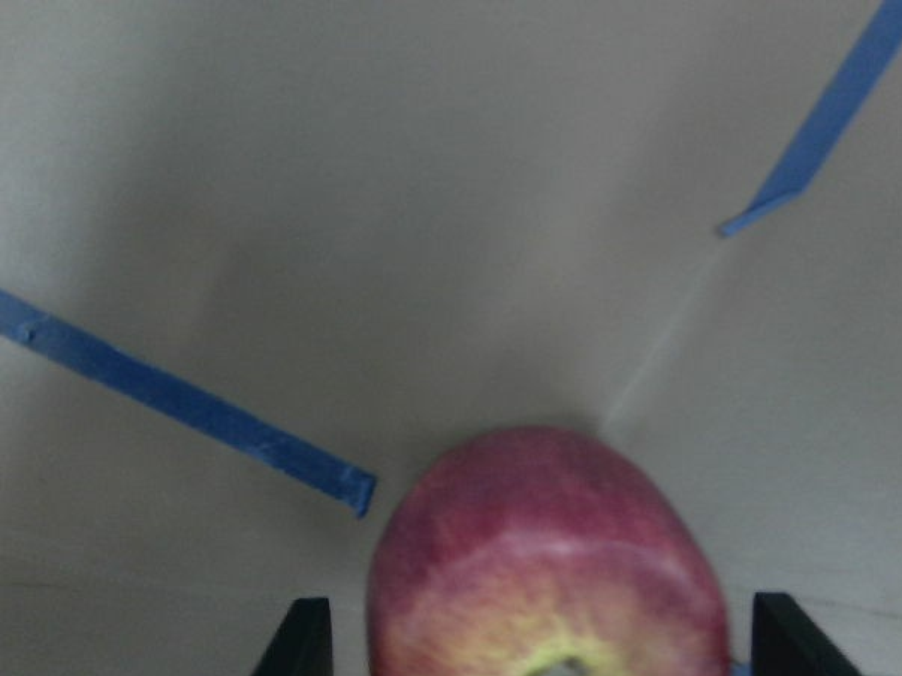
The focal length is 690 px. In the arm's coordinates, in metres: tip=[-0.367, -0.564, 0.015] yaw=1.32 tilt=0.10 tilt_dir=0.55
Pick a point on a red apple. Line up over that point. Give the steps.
Red apple: pixel (543, 587)
Going straight down, the gripper lands at: (523, 563)
Offset right in the image ~ -0.004 m
Offset up in the image ~ 0.027 m (as if seen from straight overhead; perspective puts the point's pixel below the landing spot)
Image right, in the arm's axes = (cos(yaw), sin(yaw)) = (cos(1.32), sin(1.32)) = (0.248, 0.969)
Image up, in the arm's axes = (-sin(yaw), cos(yaw)) = (-0.969, 0.248)
Move = offset right * image right + offset up * image up = -0.004 * (0.248, 0.969) + 0.027 * (-0.969, 0.248) = (-0.027, 0.003) m
Goal = tip + move = (-0.367, -0.564) + (-0.027, 0.003) = (-0.394, -0.561) m
Length of the move = sqrt((-0.027)**2 + 0.003**2) = 0.027 m
Lined up before moving (within 0.02 m)? 0.027 >= 0.02, so no
